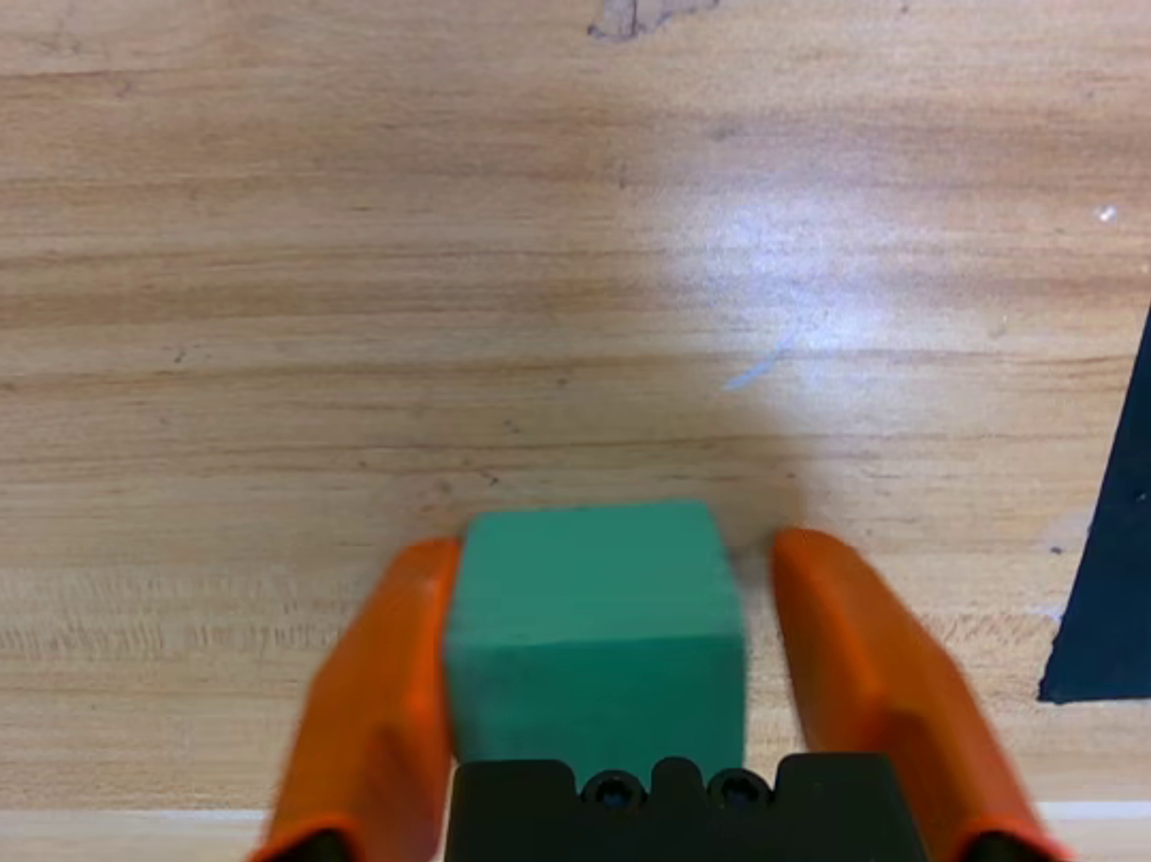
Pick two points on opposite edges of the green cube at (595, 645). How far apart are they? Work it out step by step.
Physical size ≈ 3.9 cm
Edge pixels: (446, 655), (744, 636)
Size in the image = √((744 − 446)² + (655 − 636)²) = 299 px
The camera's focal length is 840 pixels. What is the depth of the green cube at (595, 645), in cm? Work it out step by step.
Distance from the camera = focal length × physical size / size in the image = 840 × 3.9 / 299 = 11.0 cm
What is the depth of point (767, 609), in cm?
15.4
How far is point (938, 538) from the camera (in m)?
0.147
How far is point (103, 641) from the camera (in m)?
0.160
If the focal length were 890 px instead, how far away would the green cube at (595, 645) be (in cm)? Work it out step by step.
Distance from the camera = focal length × physical size / size in the image = 890 × 3.9 / 299 = 11.6 cm
